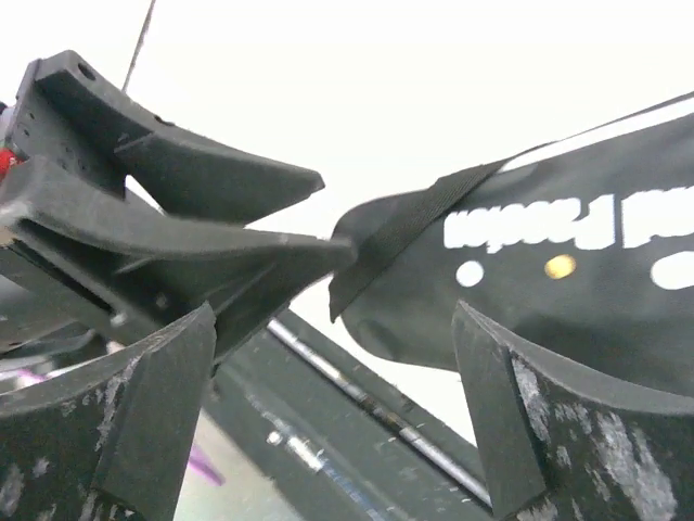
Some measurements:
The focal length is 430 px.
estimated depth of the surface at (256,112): 0.320 m
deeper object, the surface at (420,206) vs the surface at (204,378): the surface at (420,206)
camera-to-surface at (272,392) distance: 0.349 m
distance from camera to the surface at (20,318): 0.153 m
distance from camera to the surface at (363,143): 0.264 m
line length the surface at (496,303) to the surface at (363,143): 0.131 m
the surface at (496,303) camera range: 0.190 m
